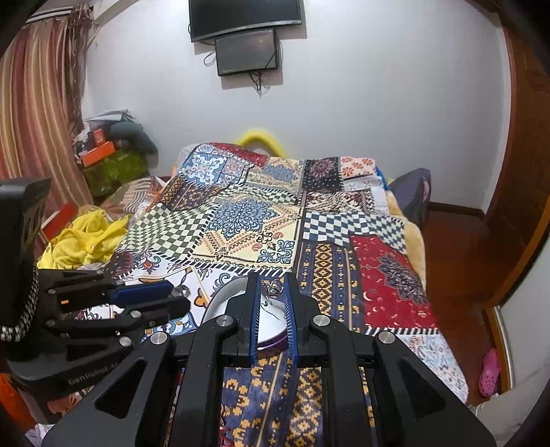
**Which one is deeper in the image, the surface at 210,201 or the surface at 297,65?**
surface at 297,65

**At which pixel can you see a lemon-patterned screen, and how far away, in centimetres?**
not in this picture

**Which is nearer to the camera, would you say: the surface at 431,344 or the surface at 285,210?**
surface at 431,344

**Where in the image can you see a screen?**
246,52

